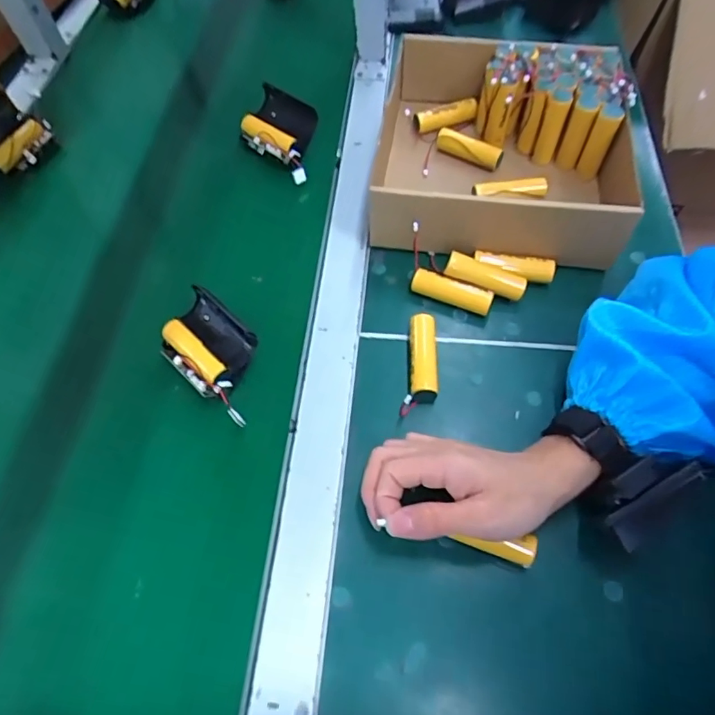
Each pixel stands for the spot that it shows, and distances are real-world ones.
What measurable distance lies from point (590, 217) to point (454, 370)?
167mm

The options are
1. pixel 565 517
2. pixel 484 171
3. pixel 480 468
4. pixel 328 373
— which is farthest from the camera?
pixel 484 171

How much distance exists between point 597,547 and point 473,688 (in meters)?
0.125

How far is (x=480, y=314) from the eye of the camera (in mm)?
439

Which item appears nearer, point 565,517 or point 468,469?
point 468,469

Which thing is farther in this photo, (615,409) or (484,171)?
(484,171)

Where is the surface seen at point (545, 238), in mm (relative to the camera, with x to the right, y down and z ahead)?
(164, -104, 432)

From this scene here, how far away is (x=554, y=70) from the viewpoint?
490 millimetres

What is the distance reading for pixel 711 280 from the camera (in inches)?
13.49

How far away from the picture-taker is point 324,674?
315 mm

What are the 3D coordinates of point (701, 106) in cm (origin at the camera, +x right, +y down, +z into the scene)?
(38.2, -27.8, 54.9)

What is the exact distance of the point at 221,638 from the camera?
0.623m

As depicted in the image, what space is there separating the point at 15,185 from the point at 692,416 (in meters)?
0.700

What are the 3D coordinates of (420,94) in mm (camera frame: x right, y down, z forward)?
(73, -306, 575)

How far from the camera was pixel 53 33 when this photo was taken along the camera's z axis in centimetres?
65.7

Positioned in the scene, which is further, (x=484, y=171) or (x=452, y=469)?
(x=484, y=171)

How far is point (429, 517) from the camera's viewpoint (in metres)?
0.309

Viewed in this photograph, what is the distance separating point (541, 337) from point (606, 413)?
111 mm

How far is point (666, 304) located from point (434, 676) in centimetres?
30.3

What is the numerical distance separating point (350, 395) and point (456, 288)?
13.3cm

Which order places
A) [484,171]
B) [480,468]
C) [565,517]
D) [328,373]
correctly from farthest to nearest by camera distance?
[484,171], [328,373], [565,517], [480,468]

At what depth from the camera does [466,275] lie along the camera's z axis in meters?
0.438

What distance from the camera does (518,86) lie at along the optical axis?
49.2 centimetres
